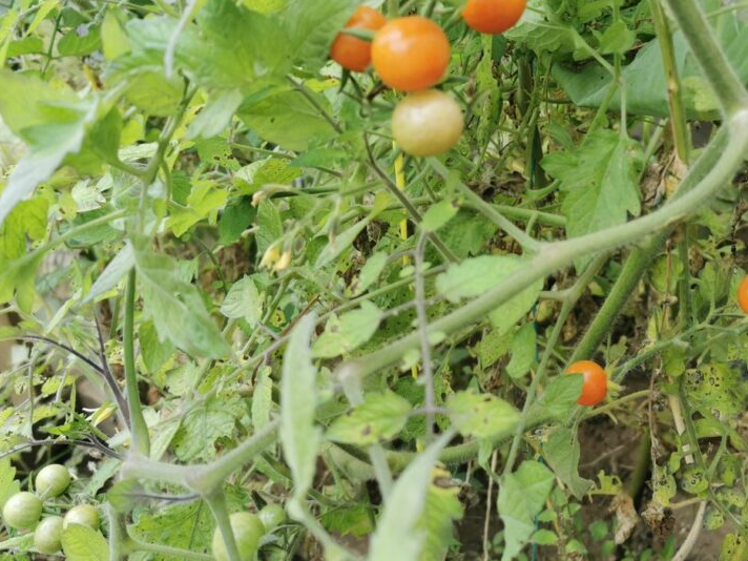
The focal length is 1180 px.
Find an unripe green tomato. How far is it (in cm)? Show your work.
Pixel: (427, 123)
Opposite edges: (392, 137), (460, 109)
Span in the image = √((460 − 392)² + (137 − 109)²) = 74 px
Actual span ≈ 2.5 cm
Depth = focal length × actual span / span in the image = 1180 × 2.5 / 74 = 39.9 cm
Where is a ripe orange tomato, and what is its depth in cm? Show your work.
Pixel: (410, 54)
Opposite edges: (372, 50), (450, 57)
Span in the image = √((450 − 372)² + (57 − 50)²) = 78 px
Actual span ≈ 2.6 cm
Depth = focal length × actual span / span in the image = 1180 × 2.6 / 78 = 39.3 cm
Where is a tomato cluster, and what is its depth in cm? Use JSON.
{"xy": [427, 57], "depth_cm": 39.4}
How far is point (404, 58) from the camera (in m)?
0.392
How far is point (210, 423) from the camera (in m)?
0.575
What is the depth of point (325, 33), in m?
0.416
